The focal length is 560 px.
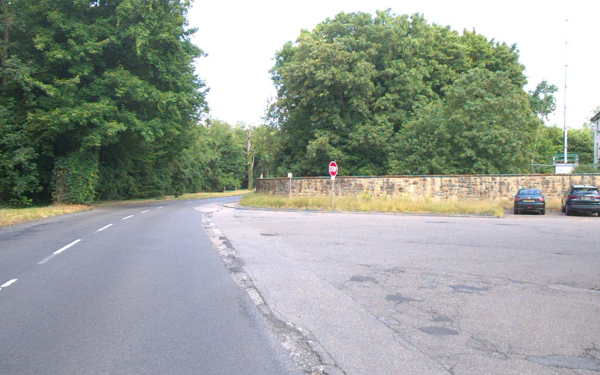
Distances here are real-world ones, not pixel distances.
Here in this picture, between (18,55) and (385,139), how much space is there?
3321 cm

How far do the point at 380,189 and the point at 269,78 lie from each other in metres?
27.9

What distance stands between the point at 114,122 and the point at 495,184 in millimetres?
25723

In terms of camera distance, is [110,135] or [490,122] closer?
[110,135]

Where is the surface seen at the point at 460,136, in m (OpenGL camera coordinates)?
(14.06, 4.27, -49.56)

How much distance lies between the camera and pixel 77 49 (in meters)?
31.2

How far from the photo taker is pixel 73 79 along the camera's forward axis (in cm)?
3392

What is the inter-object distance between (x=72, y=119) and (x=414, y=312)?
28249mm

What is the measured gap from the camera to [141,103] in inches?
1394

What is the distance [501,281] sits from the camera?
952 centimetres

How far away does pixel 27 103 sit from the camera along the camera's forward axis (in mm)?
34272

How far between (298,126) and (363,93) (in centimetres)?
912

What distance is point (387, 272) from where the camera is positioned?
9879 millimetres

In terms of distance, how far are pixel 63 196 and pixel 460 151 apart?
3290cm

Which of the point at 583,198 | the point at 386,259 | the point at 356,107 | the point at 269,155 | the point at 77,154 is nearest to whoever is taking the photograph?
the point at 386,259

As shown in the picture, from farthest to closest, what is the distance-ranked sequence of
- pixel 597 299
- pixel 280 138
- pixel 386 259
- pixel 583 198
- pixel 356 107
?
pixel 280 138 > pixel 356 107 > pixel 583 198 > pixel 386 259 > pixel 597 299

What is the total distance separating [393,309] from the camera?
279 inches

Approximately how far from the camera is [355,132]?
185 feet

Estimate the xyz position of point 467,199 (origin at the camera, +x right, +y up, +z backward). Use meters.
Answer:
(11.86, -0.80, -40.05)

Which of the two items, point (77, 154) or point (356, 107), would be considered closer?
point (77, 154)

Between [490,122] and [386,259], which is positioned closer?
[386,259]

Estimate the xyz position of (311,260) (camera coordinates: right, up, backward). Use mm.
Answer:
(235, -1390, -11238)

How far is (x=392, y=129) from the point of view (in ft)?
185
